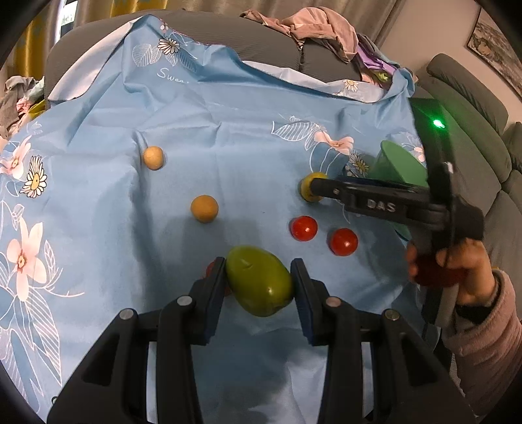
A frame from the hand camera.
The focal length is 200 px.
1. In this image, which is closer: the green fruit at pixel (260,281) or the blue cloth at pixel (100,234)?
the green fruit
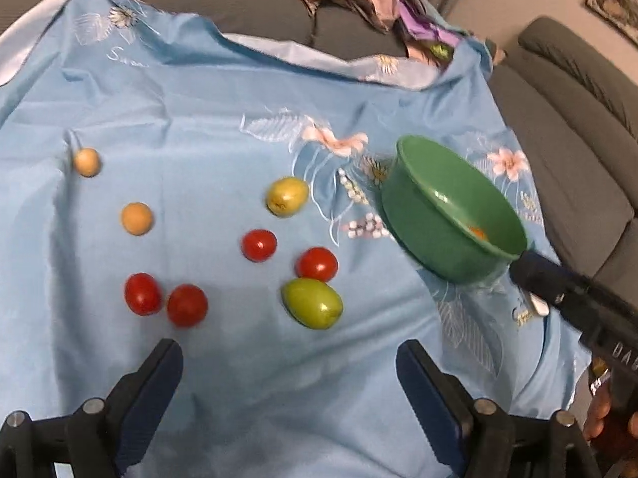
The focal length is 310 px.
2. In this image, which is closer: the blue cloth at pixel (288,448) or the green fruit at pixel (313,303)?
the blue cloth
